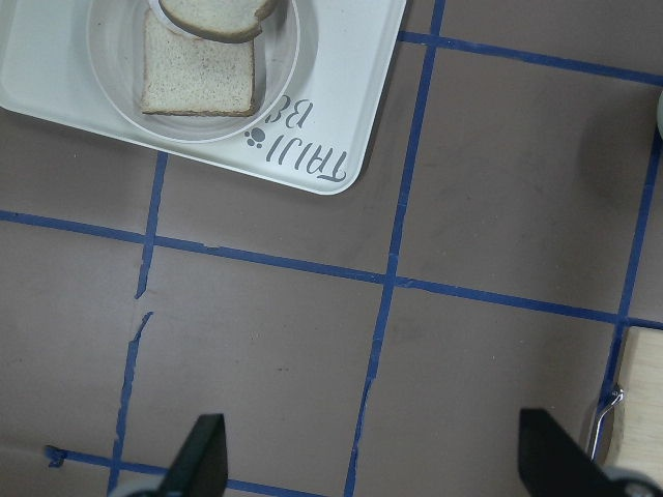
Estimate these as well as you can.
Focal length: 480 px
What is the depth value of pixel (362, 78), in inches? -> 18.5 inches
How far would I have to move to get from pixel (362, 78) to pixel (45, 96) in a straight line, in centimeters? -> 31.4 centimeters
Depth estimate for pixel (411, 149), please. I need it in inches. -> 18.7 inches
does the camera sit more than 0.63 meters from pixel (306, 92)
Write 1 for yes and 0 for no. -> 0
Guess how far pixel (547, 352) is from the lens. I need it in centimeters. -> 48.7 centimeters
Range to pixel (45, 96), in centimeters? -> 47.5 centimeters
